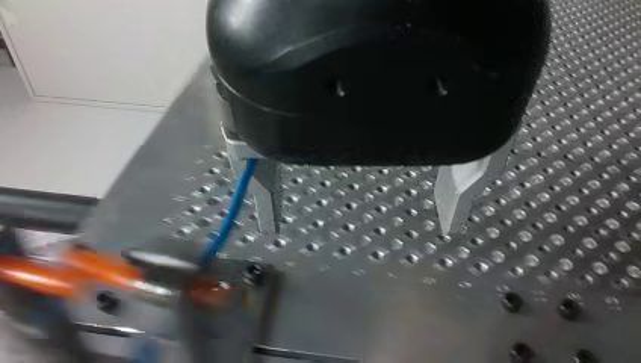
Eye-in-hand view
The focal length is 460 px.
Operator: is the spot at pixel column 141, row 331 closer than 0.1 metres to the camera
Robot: No.
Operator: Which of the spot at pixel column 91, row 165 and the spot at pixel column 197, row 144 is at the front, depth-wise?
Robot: The spot at pixel column 197, row 144.
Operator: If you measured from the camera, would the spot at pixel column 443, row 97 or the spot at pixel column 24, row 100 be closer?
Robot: The spot at pixel column 443, row 97.
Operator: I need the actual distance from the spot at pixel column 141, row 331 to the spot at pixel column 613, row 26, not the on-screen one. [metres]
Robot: 0.615 metres.
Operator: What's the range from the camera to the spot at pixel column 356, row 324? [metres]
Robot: 0.237 metres.
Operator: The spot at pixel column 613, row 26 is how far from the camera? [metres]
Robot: 0.560 metres.
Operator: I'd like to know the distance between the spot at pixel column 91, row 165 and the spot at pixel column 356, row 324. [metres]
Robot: 1.385 metres.
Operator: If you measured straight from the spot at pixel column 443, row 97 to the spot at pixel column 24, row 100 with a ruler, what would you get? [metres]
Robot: 1.939 metres.
